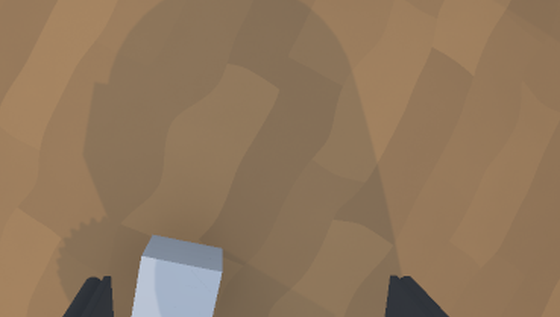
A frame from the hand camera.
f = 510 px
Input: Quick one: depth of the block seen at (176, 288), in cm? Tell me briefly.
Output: About 15.4 centimetres.
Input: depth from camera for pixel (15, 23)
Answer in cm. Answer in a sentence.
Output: Its depth is about 16.3 centimetres.
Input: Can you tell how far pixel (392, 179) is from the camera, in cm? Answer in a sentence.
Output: It's roughly 18.4 centimetres from the lens.
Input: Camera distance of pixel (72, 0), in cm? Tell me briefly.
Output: Maybe 16.4 centimetres.
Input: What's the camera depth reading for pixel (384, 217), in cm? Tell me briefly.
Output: Looks like 18.6 centimetres.
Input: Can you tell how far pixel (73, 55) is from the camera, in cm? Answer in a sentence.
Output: It's about 16.7 centimetres away.
